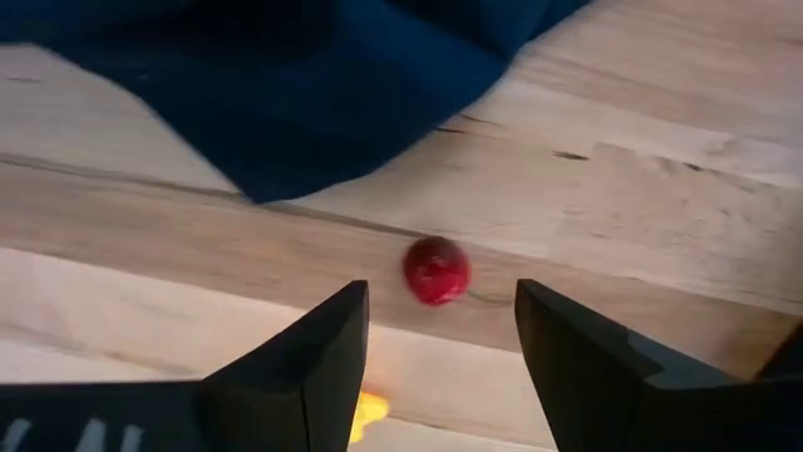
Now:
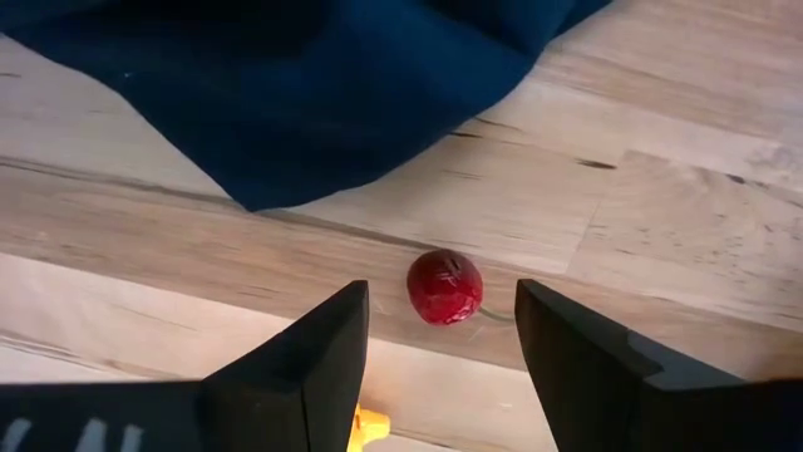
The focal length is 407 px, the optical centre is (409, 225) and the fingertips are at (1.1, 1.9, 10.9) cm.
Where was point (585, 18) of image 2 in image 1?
[553, 25]
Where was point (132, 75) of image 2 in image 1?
[148, 77]
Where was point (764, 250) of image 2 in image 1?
[722, 231]
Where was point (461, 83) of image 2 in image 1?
[445, 84]
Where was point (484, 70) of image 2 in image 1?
[466, 71]
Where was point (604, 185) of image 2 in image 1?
[578, 175]
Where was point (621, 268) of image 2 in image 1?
[597, 251]
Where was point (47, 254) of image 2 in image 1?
[59, 250]
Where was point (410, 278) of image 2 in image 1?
[405, 264]
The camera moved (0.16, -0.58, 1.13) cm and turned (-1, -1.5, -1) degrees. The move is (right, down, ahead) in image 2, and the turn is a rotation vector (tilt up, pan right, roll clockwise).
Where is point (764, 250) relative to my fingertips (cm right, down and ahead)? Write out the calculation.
In image 1: (722, 231)
Lens distortion: small
Without the rotation = (722, 231) rotated by (1, 1.5, 1) degrees = (739, 230)
Shift in x = 739 − 764 = -25 px
Pixels from centre = 739 − 409 = 330 px
Depth = (focal length × move right − pixels from centre × move ahead) ÷ shift = (407 × 0.16 − 330 × 1.13) ÷ (-25) = (65.12 − 372.9) ÷ (-25) = -307.78 ÷ (-25) = 12.3 cm
Right of the camera ≈ 10.9 cm
Down from the camera ≈ 0.8 cm
From the fingertips = (right, down, depth) − fingertips = (10.9, 0.8, 12.3) − (1.1, 1.9, 10.9) = (9.8, -1.1, 1.4) cm
Is that point where the fingertips would close? no
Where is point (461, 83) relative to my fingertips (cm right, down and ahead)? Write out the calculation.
In image 1: (445, 84)
Lens distortion: small
Without the rotation = (445, 84) rotated by (1, 1.5, 1) degrees = (459, 76)
Shift in y = 76 − 83 = -7 px, too small to triangulate
Depth ≈ 9.0 cm
Right of the camera = (x − centre x) × depth ÷ focal length = (461 − 409) × 9.0 ÷ 407 = 1.1 cm
Down from the camera = (y − centre y) × depth ÷ focal length = (83 − 225) × 9.0 ÷ 407 = -3.1 cm
From the fingertips = (right, down, depth) − fingertips = (1.1, -3.1, 9.0) − (1.1, 1.9, 10.9) = (0.0, -5.0, -1.9) cm
Is that point where the fingertips would close? no
